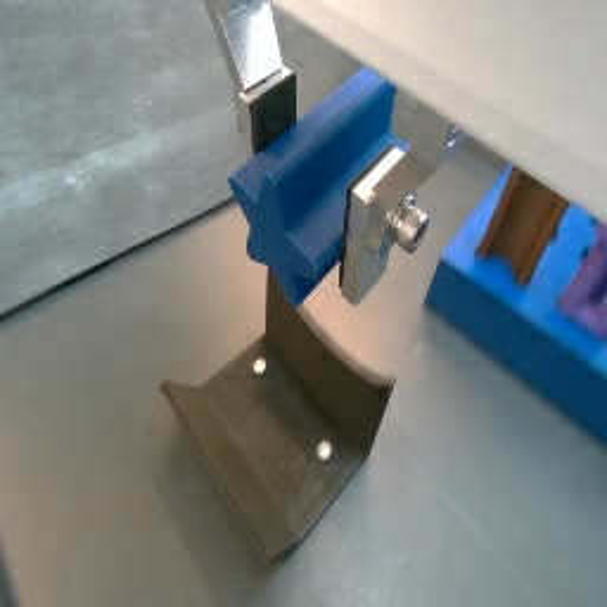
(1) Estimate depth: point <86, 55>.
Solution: Point <86, 55> sits about 36.8 cm away.
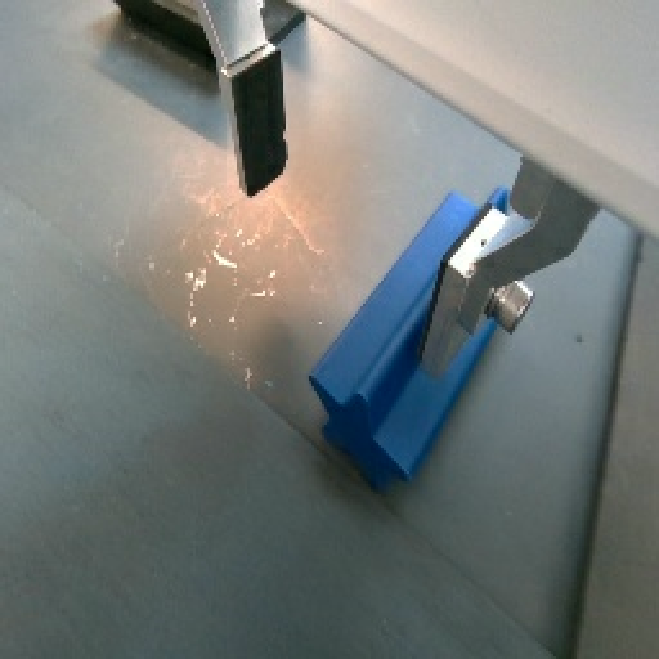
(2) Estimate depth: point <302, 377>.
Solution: Point <302, 377> sits about 17.2 cm away.
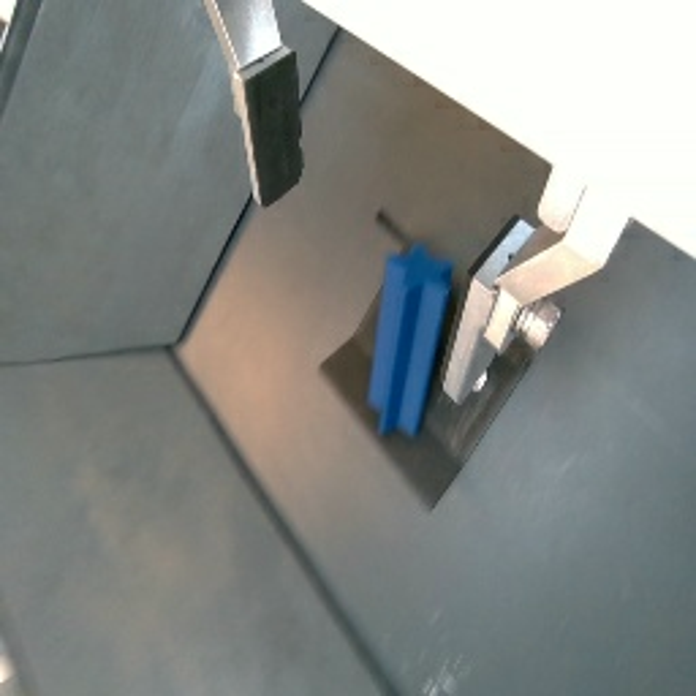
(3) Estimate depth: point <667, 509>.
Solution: Point <667, 509> sits about 27.4 cm away.
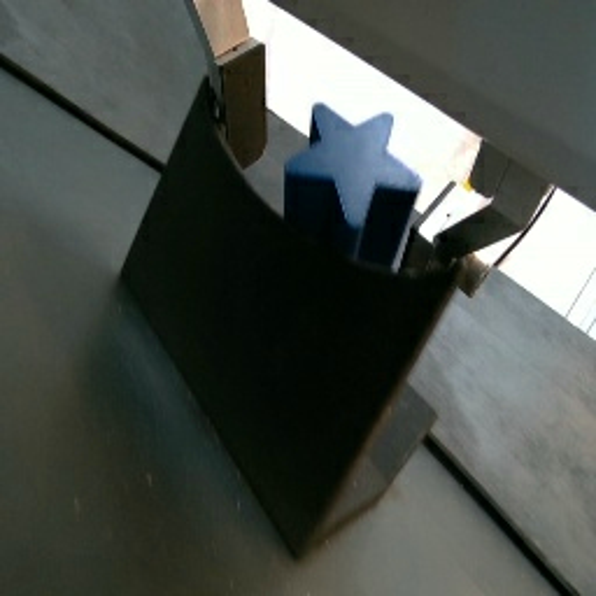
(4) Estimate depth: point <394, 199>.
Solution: Point <394, 199> sits about 11.5 cm away.
